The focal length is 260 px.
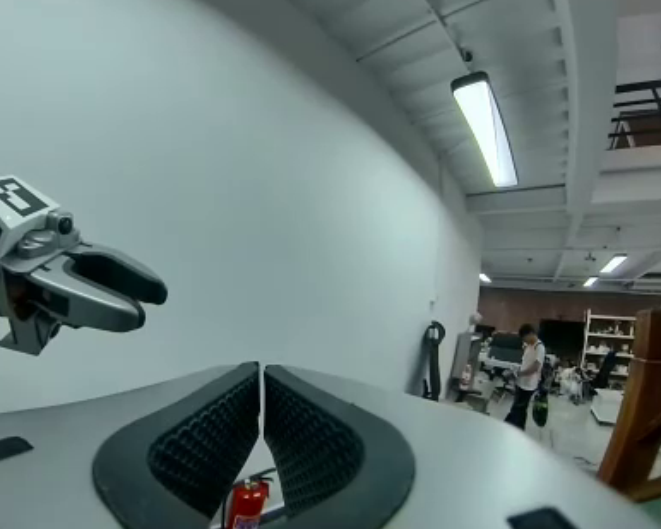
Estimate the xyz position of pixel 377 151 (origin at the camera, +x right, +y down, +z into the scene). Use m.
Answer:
(0.289, -0.637, 1.427)

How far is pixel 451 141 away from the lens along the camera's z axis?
203.0cm

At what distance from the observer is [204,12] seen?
0.599 metres

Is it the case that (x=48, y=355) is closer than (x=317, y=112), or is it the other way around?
(x=48, y=355)

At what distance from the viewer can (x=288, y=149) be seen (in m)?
0.934

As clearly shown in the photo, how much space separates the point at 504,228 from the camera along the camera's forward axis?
12.859 feet

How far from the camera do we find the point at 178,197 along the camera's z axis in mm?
627

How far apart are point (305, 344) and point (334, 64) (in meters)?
1.380

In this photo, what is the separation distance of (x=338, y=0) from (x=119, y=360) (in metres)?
1.728

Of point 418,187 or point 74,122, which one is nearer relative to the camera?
point 74,122

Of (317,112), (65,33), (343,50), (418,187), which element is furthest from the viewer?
(418,187)

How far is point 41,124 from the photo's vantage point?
0.315 m

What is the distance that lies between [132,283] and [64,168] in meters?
0.529

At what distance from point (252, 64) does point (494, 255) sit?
5.910 meters

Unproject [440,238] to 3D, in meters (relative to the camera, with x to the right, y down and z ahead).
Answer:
(0.958, -0.207, 2.245)

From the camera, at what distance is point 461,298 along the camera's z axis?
9.483 ft

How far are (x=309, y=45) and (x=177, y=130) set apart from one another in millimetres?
856

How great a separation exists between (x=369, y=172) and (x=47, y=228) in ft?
4.536

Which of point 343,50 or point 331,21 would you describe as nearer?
point 331,21

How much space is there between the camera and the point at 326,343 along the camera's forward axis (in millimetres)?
1162

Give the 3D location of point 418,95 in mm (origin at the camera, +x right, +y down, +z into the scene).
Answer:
(647, -1108, 1556)

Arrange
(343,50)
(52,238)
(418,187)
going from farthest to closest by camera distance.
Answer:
(418,187)
(343,50)
(52,238)

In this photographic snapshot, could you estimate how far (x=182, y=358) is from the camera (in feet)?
2.187
